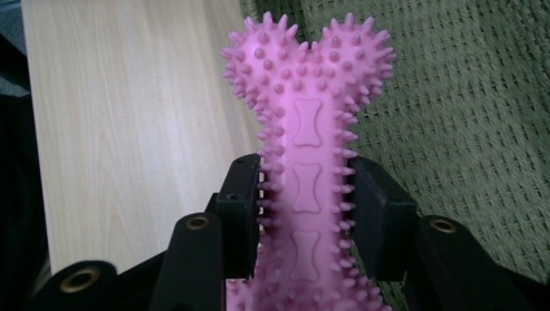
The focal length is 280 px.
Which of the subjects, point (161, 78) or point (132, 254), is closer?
point (132, 254)

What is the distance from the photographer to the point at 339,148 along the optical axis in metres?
0.079

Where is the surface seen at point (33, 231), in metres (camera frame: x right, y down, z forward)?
(-0.292, 0.091, 0.339)

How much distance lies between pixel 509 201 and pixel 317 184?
26.5cm

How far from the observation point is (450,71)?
0.890 feet

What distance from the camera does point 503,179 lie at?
25.3 centimetres

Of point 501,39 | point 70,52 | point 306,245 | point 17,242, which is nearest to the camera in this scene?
point 306,245

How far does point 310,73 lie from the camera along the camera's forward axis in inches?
3.18

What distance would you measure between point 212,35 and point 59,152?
200 mm

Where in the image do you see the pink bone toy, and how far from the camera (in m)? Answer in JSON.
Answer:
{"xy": [306, 161], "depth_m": 0.078}

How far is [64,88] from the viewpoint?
0.300m

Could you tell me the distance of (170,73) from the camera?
0.969 feet

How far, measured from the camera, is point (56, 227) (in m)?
0.276

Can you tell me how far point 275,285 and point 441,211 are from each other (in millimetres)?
234

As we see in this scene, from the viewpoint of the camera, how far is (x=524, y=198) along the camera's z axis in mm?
249

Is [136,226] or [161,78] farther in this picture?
[161,78]

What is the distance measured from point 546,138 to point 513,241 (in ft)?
0.331

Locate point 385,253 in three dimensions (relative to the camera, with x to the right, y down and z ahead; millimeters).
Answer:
(28, 24, 69)
